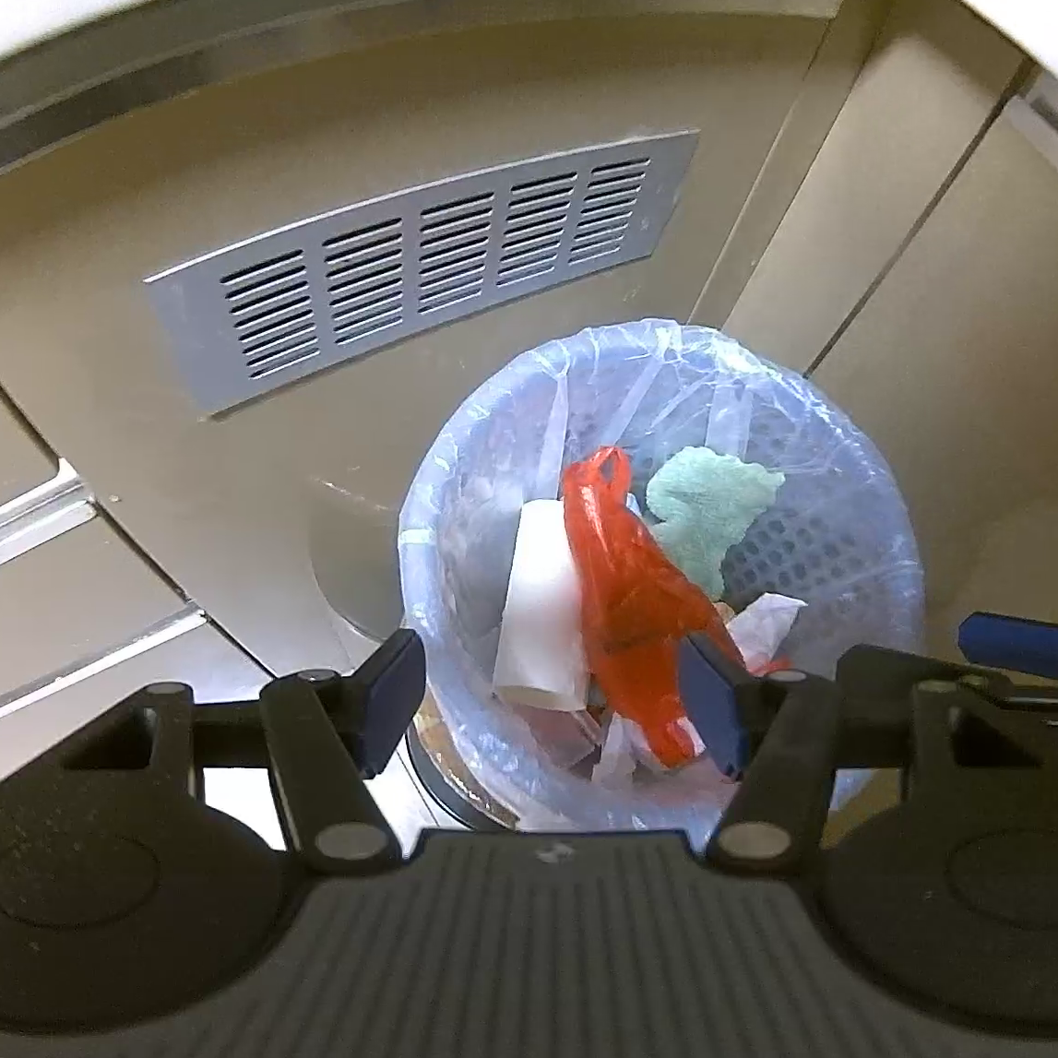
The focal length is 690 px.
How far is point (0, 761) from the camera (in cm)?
39.1
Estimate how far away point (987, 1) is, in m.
0.184
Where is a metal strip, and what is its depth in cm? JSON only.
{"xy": [56, 506], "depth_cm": 24.0}
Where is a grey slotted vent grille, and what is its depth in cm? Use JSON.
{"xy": [277, 307], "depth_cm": 23.0}
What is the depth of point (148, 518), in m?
0.287
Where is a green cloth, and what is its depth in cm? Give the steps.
Pixel: (707, 498)
Opposite edges: (648, 482), (744, 535)
Span in pixels = √((744 − 648)² + (535 − 482)²) = 110 px
Real span ≈ 6.6 cm
Distance from the camera = focal length × real span ÷ span in pixels = 690 × 6.6 ÷ 110 = 41.4 cm
